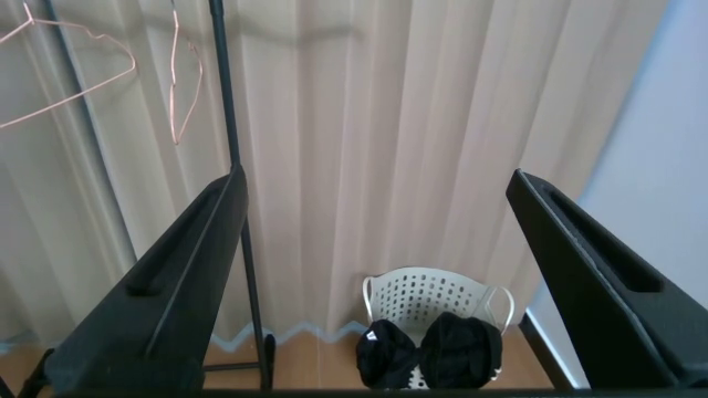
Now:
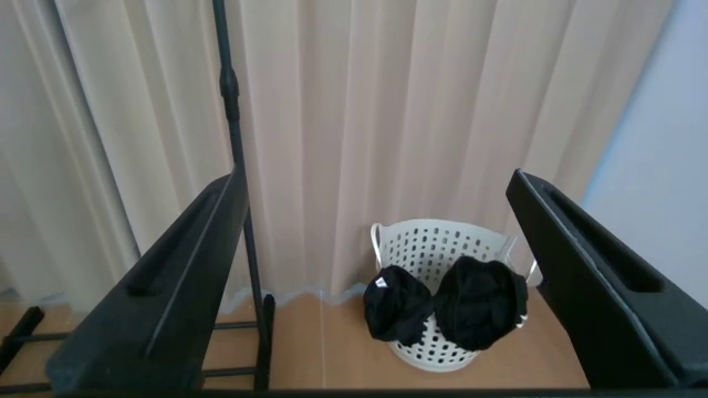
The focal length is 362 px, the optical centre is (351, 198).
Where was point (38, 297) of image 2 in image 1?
[53, 337]
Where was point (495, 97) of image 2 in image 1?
[474, 167]
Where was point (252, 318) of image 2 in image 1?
[254, 358]
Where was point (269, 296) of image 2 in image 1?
[270, 336]
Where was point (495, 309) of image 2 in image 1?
[472, 361]
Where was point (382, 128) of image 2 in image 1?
[373, 193]
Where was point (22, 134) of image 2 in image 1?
[49, 203]
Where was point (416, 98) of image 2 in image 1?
[404, 170]
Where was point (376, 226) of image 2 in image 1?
[368, 279]
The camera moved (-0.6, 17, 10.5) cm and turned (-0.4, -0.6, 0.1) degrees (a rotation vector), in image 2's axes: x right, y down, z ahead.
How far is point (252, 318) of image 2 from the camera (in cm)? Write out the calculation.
In image 1: (254, 358)
Lens distortion: small
Without the rotation = (254, 358) rotated by (0.4, 0.6, -0.1) degrees = (259, 355)
Shift in y = 355 − 318 = 37 px
Pixels from centre = 355 − 198 = 157 px
Depth = (focal length × move down − pixels from centre × move ahead) / shift = (362 × 17 − 157 × 10.5) / 37 = (6154 − 1648.5) / 37 = 4505.5 / 37 = 121.8 cm
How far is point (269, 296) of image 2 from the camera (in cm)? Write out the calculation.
In image 1: (270, 336)
Lens distortion: small
Without the rotation = (270, 336) rotated by (0.4, 0.6, -0.1) degrees = (274, 333)
Shift in y = 333 − 296 = 37 px
Pixels from centre = 333 − 198 = 135 px
Depth = (focal length × move down − pixels from centre × move ahead) / shift = (362 × 17 − 135 × 10.5) / 37 = (6154 − 1417.5) / 37 = 4736.5 / 37 = 128.0 cm
